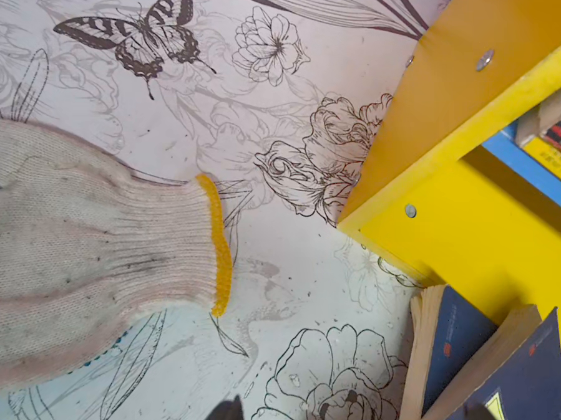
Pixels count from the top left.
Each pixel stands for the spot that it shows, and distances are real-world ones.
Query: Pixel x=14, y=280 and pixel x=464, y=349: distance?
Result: roughly 9.6 inches
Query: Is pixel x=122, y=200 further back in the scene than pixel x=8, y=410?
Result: yep
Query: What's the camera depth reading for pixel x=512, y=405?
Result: roughly 9.2 inches
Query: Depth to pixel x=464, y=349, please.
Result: roughly 9.9 inches
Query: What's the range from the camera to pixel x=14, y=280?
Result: roughly 8.8 inches
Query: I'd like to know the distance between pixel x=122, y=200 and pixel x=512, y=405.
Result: roughly 9.7 inches
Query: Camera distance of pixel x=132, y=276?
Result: roughly 9.2 inches
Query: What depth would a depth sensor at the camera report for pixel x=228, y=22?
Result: roughly 12.4 inches
